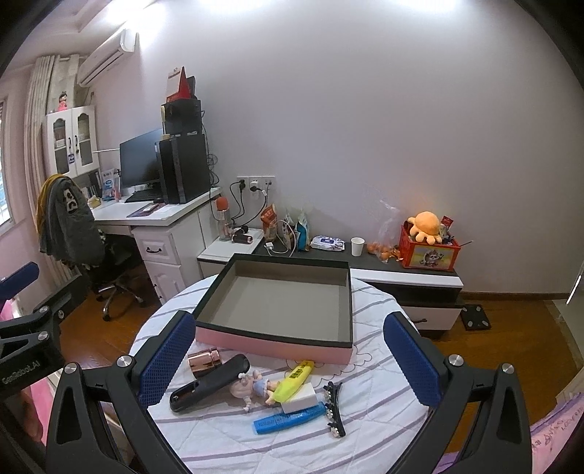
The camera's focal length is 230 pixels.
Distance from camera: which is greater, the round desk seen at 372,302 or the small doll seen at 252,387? I'd go with the round desk.
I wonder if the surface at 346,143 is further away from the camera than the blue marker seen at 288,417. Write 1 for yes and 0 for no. 1
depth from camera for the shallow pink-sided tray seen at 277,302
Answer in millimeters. About 468 mm.
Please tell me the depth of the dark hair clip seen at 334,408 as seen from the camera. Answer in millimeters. Around 253 mm.
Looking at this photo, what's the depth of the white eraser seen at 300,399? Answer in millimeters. About 254 mm from the camera.
